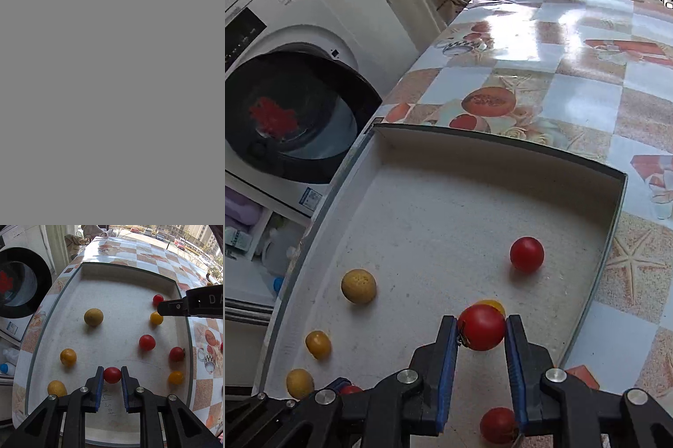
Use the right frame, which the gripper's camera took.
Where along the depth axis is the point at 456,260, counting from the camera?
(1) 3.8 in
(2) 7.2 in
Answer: 2
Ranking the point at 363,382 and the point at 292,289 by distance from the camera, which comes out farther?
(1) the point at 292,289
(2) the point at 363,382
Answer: 1
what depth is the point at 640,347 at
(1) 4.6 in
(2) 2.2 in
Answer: 1
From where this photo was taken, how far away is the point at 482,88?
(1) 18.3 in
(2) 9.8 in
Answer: 2
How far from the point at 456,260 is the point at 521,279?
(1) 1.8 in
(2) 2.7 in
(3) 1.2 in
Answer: 1
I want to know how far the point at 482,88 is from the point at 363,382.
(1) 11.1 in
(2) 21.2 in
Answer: 1
